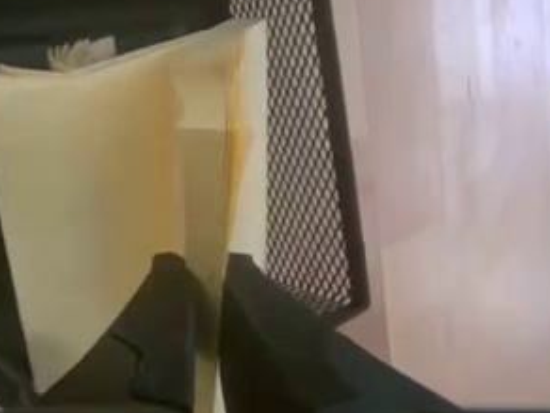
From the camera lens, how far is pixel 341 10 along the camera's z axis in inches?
9.70

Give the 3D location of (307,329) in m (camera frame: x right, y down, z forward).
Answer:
(0.004, 0.015, 0.078)

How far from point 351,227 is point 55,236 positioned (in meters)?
0.092

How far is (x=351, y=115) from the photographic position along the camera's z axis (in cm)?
25.4

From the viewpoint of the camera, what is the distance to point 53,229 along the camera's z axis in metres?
0.119

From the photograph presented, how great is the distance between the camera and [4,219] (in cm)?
11.8

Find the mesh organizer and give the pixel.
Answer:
(307, 132)

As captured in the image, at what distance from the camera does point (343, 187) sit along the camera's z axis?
0.599 ft

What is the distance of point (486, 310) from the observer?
32.9 centimetres

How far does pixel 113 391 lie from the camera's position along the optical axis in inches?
2.33

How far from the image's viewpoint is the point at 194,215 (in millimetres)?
97

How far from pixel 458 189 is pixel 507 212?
44mm

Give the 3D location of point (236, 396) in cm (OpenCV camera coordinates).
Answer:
(-0.6, 2.8, 9.1)

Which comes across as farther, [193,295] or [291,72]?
[291,72]

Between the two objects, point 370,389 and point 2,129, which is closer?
point 370,389

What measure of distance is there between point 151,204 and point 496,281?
0.836ft

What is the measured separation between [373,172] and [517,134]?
110 millimetres

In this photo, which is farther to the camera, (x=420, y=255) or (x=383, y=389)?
(x=420, y=255)
